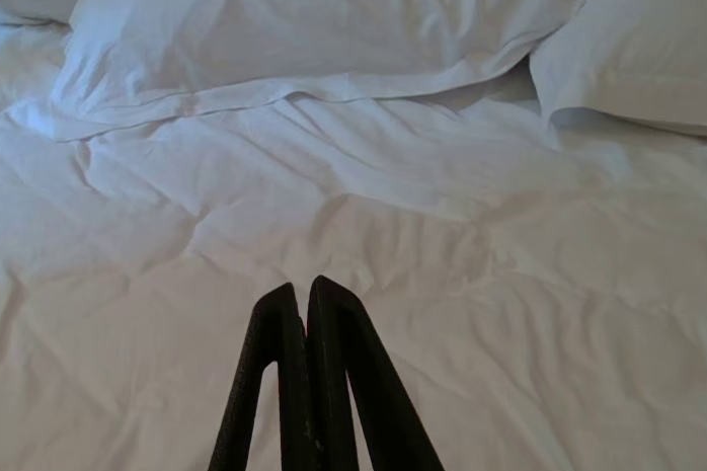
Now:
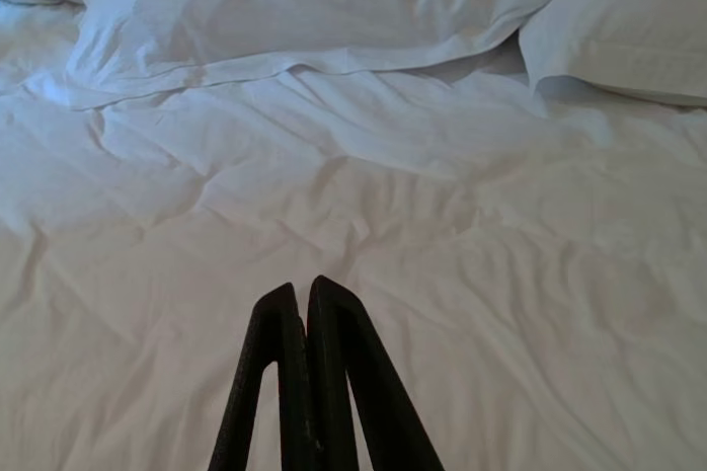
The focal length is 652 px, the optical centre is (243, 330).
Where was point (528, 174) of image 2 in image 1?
[543, 215]
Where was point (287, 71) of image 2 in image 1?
[284, 98]
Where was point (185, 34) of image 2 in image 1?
[177, 59]
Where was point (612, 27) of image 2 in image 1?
[630, 55]
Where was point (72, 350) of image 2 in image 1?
[47, 424]
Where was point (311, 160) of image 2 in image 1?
[310, 199]
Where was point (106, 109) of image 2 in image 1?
[93, 141]
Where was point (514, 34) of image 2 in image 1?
[524, 60]
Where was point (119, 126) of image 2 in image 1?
[105, 159]
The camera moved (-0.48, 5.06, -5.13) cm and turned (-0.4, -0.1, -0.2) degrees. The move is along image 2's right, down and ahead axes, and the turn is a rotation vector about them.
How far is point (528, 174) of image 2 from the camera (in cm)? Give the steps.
In image 1: (543, 215)
Lens distortion: small
With the camera's turn undone = (543, 215) rotated by (0.4, 0.1, 0.2) degrees = (545, 211)
Disparity in y = 211 - 174 = 37 px
Pixels from centre = 211 - 330 = -119 px
Depth = (focal length * move down - pixels from centre * move ahead) / disparity = (652 * 5.06 - (-119) * (-5.13)) / 37 = (3299.12 - 610.47) / 37 = 2688.65 / 37 = 72.7 cm
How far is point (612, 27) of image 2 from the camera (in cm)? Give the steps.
In image 1: (630, 55)
Lens distortion: small
With the camera's turn undone = (630, 55) rotated by (0.4, 0.1, 0.2) degrees = (634, 51)
Disparity in y = 51 - 27 = 24 px
Pixels from centre = 51 - 330 = -279 px
Depth = (focal length * move down - pixels from centre * move ahead) / disparity = (652 * 5.06 - (-279) * (-5.13)) / 24 = (3299.12 - 1431.27) / 24 = 1867.85 / 24 = 77.8 cm
